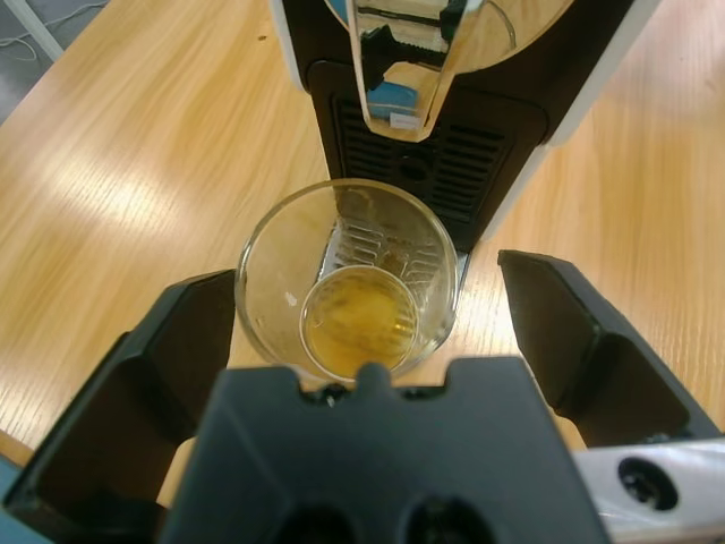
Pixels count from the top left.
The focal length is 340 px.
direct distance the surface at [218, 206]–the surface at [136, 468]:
21.1 centimetres
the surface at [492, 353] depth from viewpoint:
20.7 centimetres
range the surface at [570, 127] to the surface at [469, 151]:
3.4 centimetres
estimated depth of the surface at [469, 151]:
13.1 centimetres
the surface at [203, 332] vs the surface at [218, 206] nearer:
the surface at [203, 332]
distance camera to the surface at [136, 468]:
7.0 centimetres
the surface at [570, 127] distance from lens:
10.9 centimetres
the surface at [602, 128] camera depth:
26.0 centimetres
